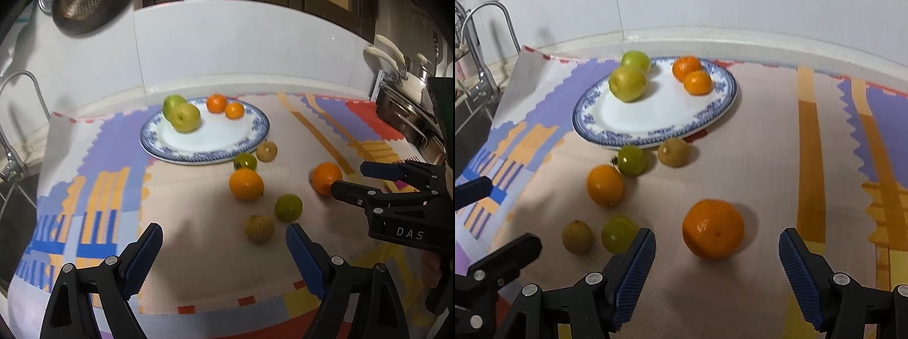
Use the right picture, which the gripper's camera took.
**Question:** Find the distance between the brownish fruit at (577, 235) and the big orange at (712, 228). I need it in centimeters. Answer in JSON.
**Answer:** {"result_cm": 10.2}

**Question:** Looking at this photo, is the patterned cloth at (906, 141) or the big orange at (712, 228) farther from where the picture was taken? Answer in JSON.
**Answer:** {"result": "patterned cloth"}

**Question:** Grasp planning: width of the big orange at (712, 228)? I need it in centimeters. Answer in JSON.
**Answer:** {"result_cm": 4.0}

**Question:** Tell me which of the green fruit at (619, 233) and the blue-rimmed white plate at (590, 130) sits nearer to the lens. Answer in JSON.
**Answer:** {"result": "green fruit"}

